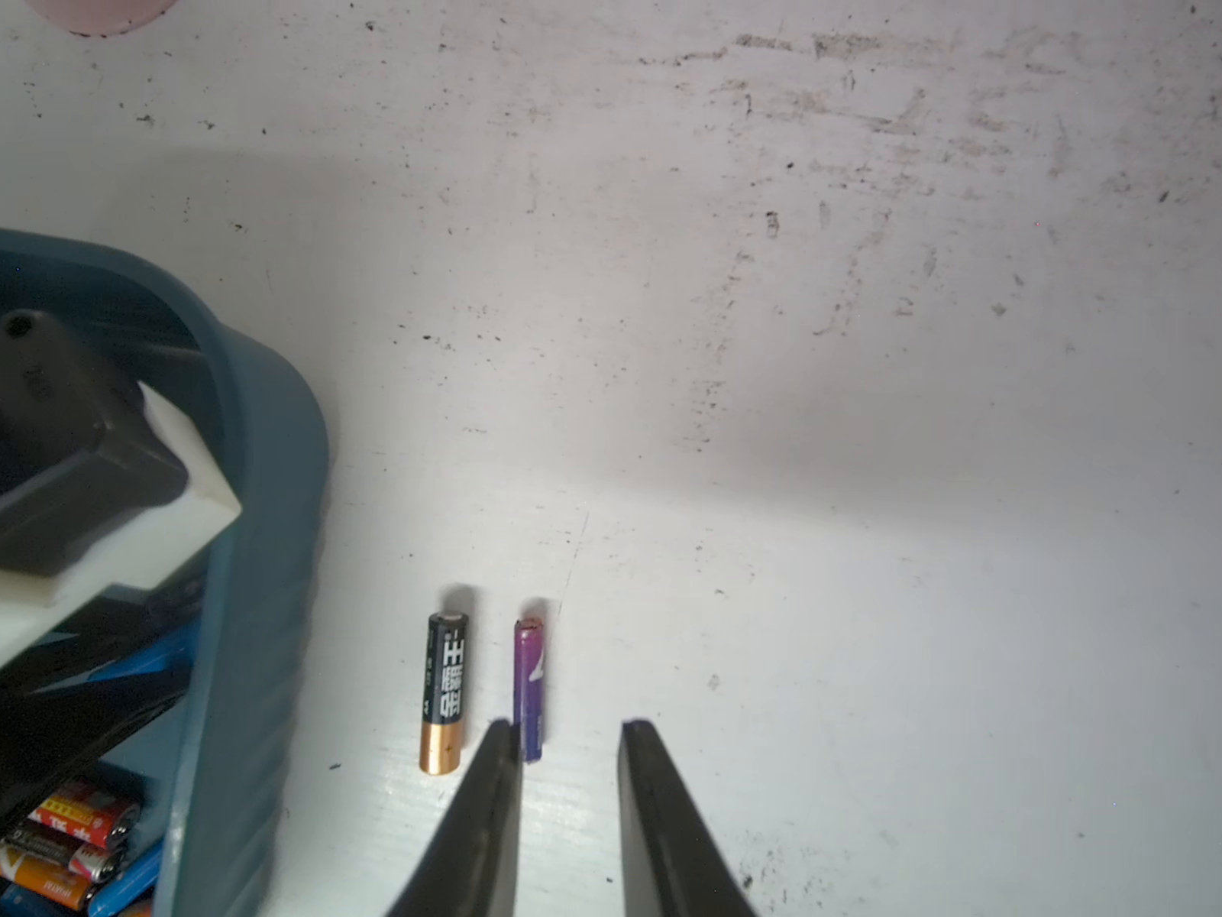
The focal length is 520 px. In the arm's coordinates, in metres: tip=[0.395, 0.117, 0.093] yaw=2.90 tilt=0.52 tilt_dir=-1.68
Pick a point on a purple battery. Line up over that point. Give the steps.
Purple battery: at (527, 628)
Spot straight below the gripper: (579, 622)
Offset right in the picture: about -0.017 m
Offset up in the picture: about 0.000 m
Picture right, in the arm's axes = (cos(yaw), sin(yaw)) = (cos(2.90), sin(2.90)) = (-0.971, 0.239)
Picture up, in the arm's axes = (-sin(yaw), cos(yaw)) = (-0.239, -0.971)
Move = offset right * picture right + offset up * picture up = -0.017 * (-0.971, 0.239) + 0.000 * (-0.239, -0.971) = (0.017, -0.004) m
Goal = tip + move = (0.395, 0.117) + (0.017, -0.004) = (0.412, 0.113) m
Distance to move = sqrt(0.017^2 + (-0.004)^2) = 0.017 m
Lined up before the move (within 0.02 m)? 0.017 < 0.02, so yes
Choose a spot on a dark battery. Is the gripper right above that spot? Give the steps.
Dark battery: at (441, 750)
Spot straight below the gripper: (579, 622)
Offset right in the picture: about -0.046 m
Offset up in the picture: about -0.038 m
Picture right, in the arm's axes = (cos(yaw), sin(yaw)) = (cos(2.90), sin(2.90)) = (-0.971, 0.239)
Picture up, in the arm's axes = (-sin(yaw), cos(yaw)) = (-0.239, -0.971)
Move = offset right * picture right + offset up * picture up = -0.046 * (-0.971, 0.239) + (-0.038) * (-0.239, -0.971) = (0.054, 0.026) m
Goal = tip + move = (0.395, 0.117) + (0.054, 0.026) = (0.449, 0.143) m
Distance to move = sqrt(0.054^2 + 0.026^2) = 0.060 m
Lined up (within 0.02 m)? 0.060 >= 0.02, so no
